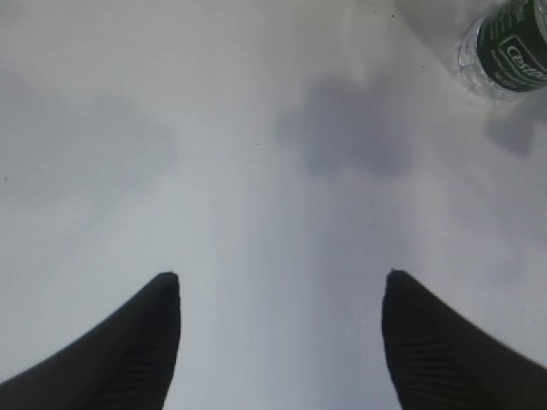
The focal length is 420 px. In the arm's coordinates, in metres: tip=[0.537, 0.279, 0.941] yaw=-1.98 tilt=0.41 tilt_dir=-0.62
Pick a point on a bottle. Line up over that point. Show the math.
Bottle: at (502, 59)
Where the gripper would land: (255, 245)
Gap right in the image ≈ 0.143 m
Gap up in the image ≈ 0.115 m
Image right, in the arm's axes = (cos(yaw), sin(yaw)) = (cos(-1.98), sin(-1.98)) = (-0.398, -0.917)
Image up, in the arm's axes = (-sin(yaw), cos(yaw)) = (0.917, -0.398)
Move = gap right × image right + gap up × image up = 0.143 × (-0.398, -0.917) + 0.115 × (0.917, -0.398) = (0.049, -0.177) m
New position = tip + move = (0.537, 0.279) + (0.049, -0.177) = (0.586, 0.102) m
Distance to move = √(0.049² + (-0.177)²) = 0.184 m
Lined up already (within 0.02 m)? 0.184 ≥ 0.02, so no
